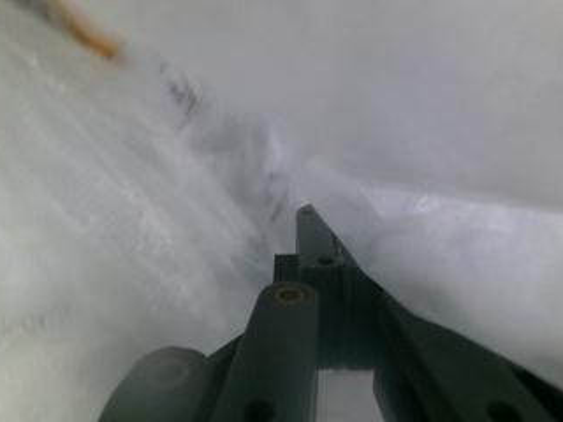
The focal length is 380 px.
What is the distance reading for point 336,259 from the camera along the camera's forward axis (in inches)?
3.26

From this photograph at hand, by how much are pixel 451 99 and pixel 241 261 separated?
95 mm

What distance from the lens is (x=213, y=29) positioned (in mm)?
155

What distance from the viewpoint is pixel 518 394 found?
47 millimetres

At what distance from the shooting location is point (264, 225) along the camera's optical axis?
0.14m

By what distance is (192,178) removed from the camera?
5.81 inches

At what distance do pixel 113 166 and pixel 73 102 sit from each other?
3.3 centimetres

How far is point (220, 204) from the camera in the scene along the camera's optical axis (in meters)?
0.14

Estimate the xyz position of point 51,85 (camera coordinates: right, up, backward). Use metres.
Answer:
(-0.092, 0.051, -0.156)

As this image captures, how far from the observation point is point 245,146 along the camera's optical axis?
14.8cm

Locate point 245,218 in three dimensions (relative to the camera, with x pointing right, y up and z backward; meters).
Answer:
(-0.013, -0.003, -0.142)

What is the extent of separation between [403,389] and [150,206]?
0.366 feet

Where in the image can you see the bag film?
(486, 291)

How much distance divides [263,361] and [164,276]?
0.09 meters

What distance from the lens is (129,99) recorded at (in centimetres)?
15.6
